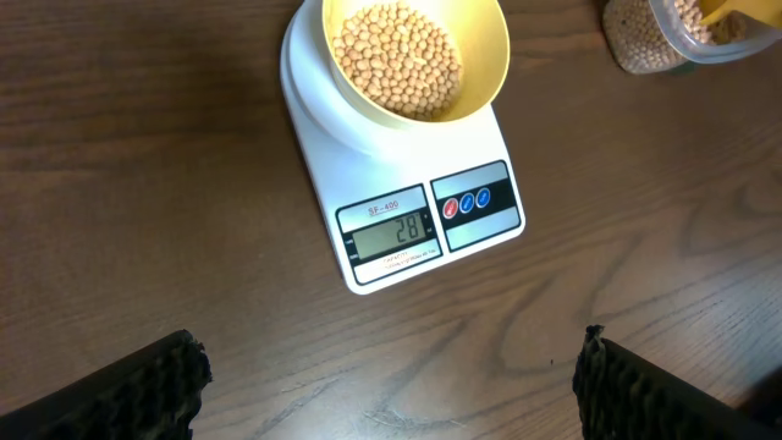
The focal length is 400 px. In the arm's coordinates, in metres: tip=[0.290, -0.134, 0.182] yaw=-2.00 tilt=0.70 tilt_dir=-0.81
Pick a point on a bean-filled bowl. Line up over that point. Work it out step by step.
Bean-filled bowl: pixel (489, 61)
Where the gripper would land: (310, 316)
Gap right in the image ≈ 0.101 m
Gap up in the image ≈ 0.169 m
Image right, in the arm's axes = (cos(yaw), sin(yaw)) = (cos(-2.00), sin(-2.00)) = (-0.416, -0.909)
Image up, in the arm's axes = (-sin(yaw), cos(yaw)) = (0.909, -0.416)
Move = gap right · image right + gap up · image up = 0.101 · (-0.416, -0.909) + 0.169 · (0.909, -0.416) = (0.112, -0.162) m
Target = tip + move = (0.290, -0.134) + (0.112, -0.162) = (0.402, -0.296) m
Distance to move = √(0.112² + (-0.162)²) = 0.197 m
Lined up before the move (within 0.02 m)? 0.197 ≥ 0.02, so no
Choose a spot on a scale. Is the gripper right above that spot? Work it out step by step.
Scale: pixel (368, 183)
Where the gripper would land: (310, 316)
Gap right in the image ≈ 0.032 m
Gap up in the image ≈ 0.091 m
Image right, in the arm's axes = (cos(yaw), sin(yaw)) = (cos(-2.00), sin(-2.00)) = (-0.416, -0.909)
Image up, in the arm's axes = (-sin(yaw), cos(yaw)) = (0.909, -0.416)
Move = gap right · image right + gap up · image up = 0.032 · (-0.416, -0.909) + 0.091 · (0.909, -0.416) = (0.069, -0.067) m
Target = tip + move = (0.290, -0.134) + (0.069, -0.067) = (0.359, -0.201) m
Distance to move = √(0.069² + (-0.067)²) = 0.096 m
Lined up (within 0.02 m)? 0.096 ≥ 0.02, so no
